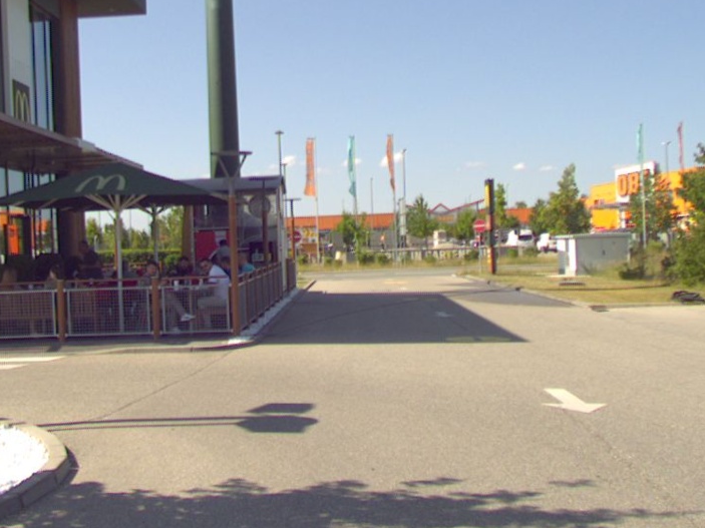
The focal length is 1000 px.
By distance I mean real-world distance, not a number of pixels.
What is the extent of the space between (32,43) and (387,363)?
16520 millimetres

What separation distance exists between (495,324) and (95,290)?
305 inches

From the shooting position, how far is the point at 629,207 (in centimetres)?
8143

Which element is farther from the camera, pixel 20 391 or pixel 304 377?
pixel 304 377

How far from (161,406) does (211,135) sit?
23202mm

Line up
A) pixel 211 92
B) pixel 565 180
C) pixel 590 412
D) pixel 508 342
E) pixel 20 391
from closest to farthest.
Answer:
pixel 590 412 → pixel 20 391 → pixel 508 342 → pixel 211 92 → pixel 565 180

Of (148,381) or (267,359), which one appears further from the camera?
(267,359)

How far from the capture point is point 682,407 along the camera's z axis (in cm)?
927

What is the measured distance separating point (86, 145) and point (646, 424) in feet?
60.0

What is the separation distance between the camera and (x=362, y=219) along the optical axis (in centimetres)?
7011

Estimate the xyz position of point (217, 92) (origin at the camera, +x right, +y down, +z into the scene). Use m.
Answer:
(-4.34, -5.32, 31.61)

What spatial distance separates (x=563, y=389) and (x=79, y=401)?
191 inches

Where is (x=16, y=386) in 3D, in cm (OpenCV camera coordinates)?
(-393, 140, 1133)

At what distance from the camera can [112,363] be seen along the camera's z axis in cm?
1370

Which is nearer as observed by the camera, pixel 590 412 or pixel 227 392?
pixel 590 412

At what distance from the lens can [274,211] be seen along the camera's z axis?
27615mm

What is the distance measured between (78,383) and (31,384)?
0.61m

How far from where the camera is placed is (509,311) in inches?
951

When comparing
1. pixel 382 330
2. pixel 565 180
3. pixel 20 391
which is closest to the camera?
pixel 20 391

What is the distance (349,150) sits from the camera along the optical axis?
251ft

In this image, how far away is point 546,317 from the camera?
2191 cm

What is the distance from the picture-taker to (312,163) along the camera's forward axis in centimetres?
7678

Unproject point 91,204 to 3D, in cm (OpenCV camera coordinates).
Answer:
(-510, -112, 1905)
